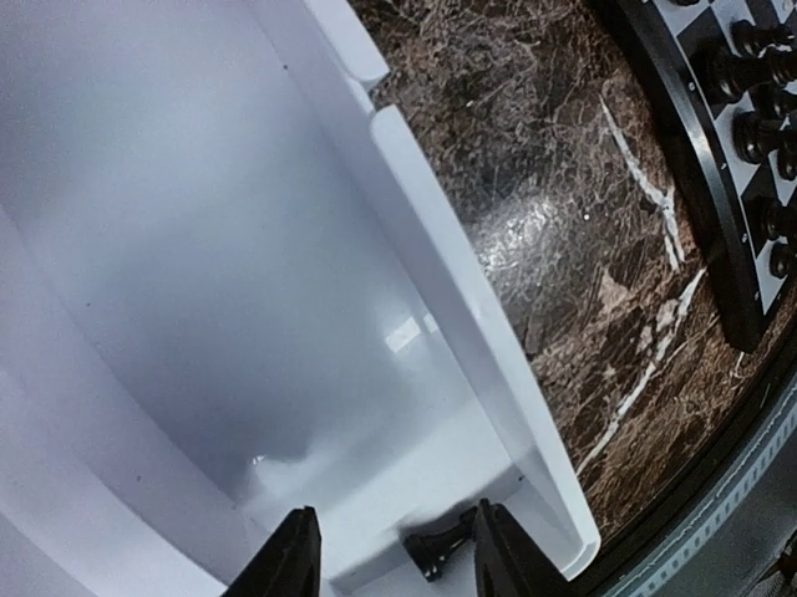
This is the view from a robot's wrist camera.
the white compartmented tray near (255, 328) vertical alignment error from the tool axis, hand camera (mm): 40 up
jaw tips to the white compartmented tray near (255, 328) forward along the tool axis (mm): 25
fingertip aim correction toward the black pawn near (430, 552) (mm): 11 right, 36 down
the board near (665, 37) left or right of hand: right
